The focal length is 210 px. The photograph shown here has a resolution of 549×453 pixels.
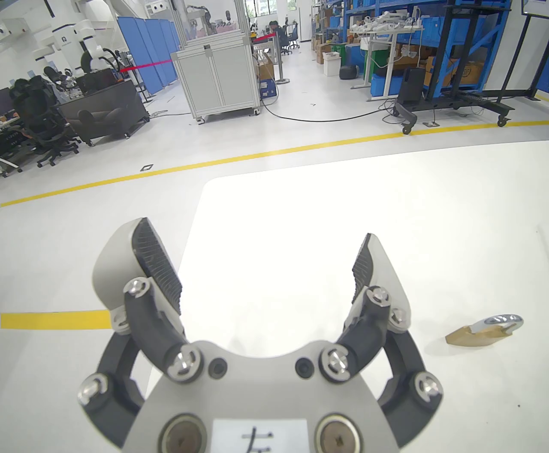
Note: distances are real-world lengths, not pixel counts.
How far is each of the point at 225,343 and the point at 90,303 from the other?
4.668 ft

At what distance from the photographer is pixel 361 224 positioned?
12.38 inches

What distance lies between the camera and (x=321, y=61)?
4.949 m

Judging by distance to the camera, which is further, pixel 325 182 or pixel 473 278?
pixel 325 182

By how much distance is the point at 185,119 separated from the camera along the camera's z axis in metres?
3.421

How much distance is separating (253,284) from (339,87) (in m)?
4.049

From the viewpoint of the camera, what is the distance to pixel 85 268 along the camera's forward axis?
137.1 centimetres

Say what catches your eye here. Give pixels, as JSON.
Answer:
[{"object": "padlock", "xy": [480, 331]}]

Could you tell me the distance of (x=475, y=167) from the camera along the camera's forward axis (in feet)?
1.196

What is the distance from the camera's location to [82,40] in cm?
255.0

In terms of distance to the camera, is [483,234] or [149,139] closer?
[483,234]

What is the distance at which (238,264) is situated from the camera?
29.8 cm

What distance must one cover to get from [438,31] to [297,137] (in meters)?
1.815

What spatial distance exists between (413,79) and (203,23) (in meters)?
2.485

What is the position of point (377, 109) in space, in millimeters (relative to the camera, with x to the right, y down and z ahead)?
(1332, -1420, 2387)

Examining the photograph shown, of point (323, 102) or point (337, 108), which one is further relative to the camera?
point (323, 102)

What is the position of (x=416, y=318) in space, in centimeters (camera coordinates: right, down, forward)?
(16.3, 10.0, 21.5)

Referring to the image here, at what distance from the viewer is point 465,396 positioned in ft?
0.533
